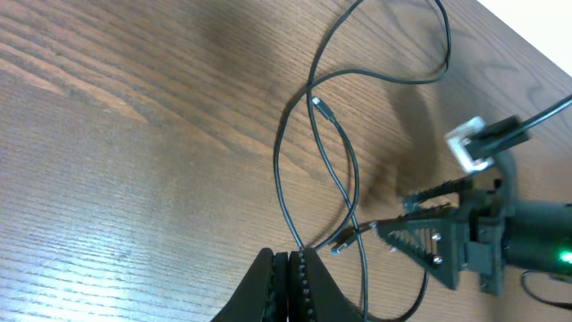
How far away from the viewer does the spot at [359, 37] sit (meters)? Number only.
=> 0.347
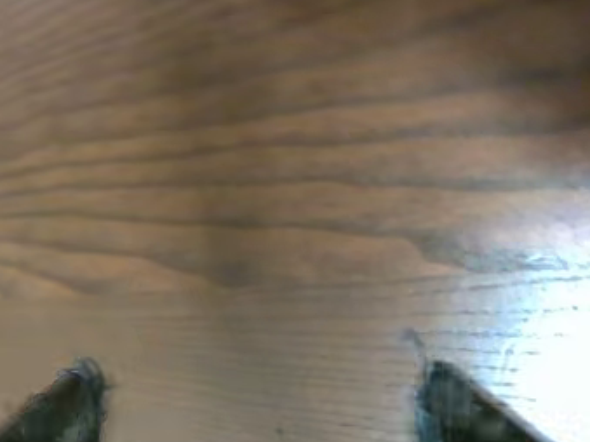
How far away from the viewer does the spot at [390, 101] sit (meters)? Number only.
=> 0.152
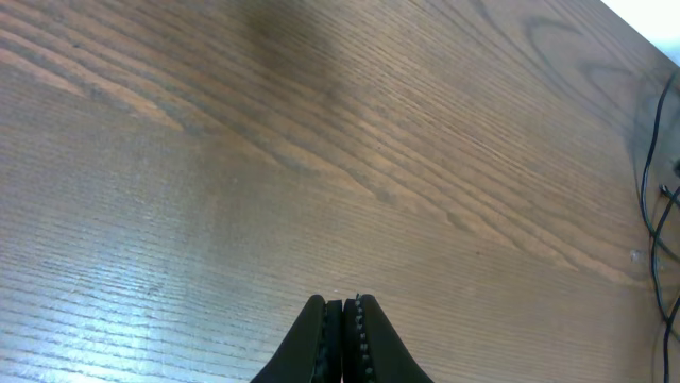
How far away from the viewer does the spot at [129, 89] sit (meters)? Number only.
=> 0.230
